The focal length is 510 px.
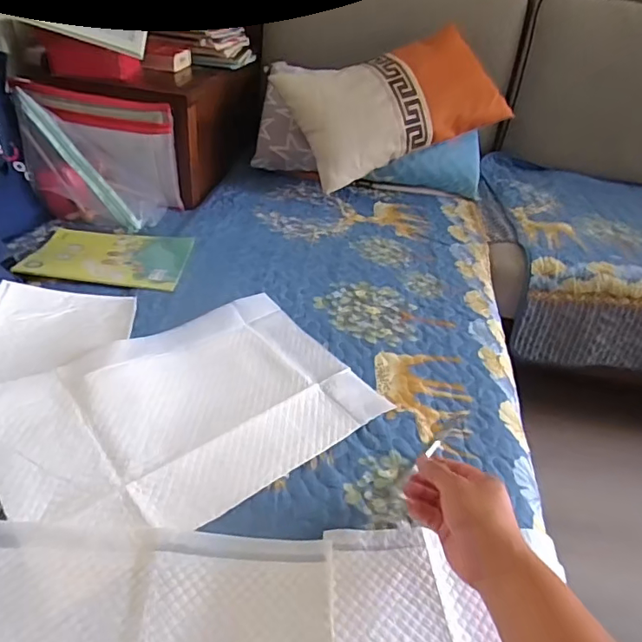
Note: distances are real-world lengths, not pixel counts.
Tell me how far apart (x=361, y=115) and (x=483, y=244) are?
40.8cm

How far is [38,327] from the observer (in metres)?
0.721

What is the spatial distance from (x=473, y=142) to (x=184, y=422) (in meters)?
1.045

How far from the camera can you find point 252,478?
0.571 m

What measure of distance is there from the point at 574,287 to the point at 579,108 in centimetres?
82.3

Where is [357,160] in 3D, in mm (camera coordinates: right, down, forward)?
(84, -374, 1196)

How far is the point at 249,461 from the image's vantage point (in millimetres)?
587

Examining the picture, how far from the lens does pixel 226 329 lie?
0.780 m

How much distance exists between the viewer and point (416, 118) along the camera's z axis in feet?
4.025

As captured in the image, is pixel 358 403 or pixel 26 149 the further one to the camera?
pixel 26 149

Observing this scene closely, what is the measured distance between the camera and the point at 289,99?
1201 millimetres

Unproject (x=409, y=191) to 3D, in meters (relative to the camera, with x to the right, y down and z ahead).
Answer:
(0.233, -0.340, 1.344)

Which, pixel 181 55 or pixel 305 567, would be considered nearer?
pixel 305 567

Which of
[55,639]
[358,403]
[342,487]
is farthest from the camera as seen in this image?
[358,403]

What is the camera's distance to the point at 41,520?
499mm

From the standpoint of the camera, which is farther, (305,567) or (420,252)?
(420,252)

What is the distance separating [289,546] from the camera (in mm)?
515

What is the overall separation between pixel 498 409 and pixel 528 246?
1.811ft

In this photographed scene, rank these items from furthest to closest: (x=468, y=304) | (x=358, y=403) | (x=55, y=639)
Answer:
(x=468, y=304) → (x=358, y=403) → (x=55, y=639)

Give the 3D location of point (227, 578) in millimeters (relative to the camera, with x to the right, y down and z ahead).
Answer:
(-88, 241, 481)

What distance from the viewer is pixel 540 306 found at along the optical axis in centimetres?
113.4

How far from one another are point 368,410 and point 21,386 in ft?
1.401
